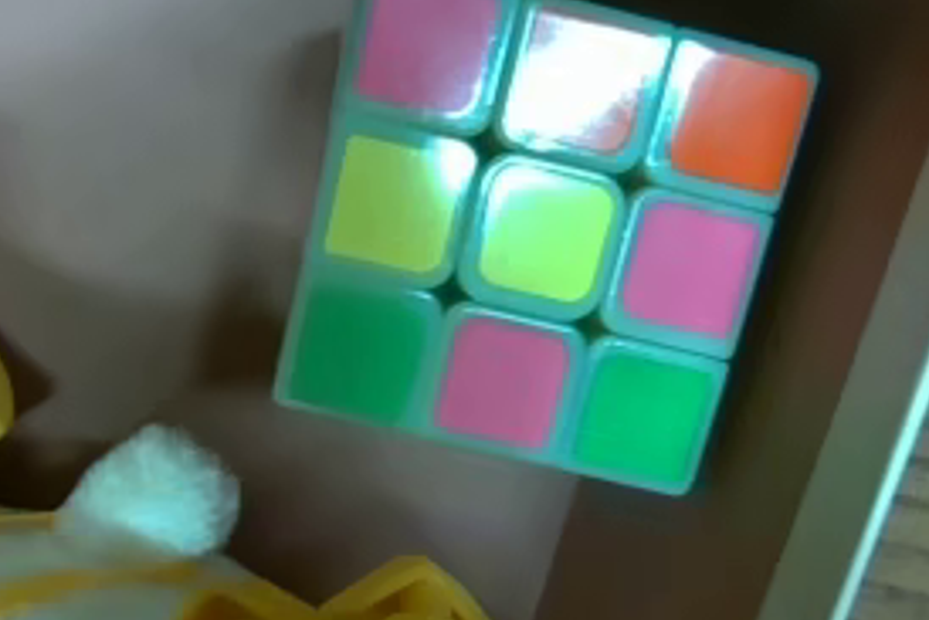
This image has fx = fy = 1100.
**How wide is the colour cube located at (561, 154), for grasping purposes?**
5.6 centimetres

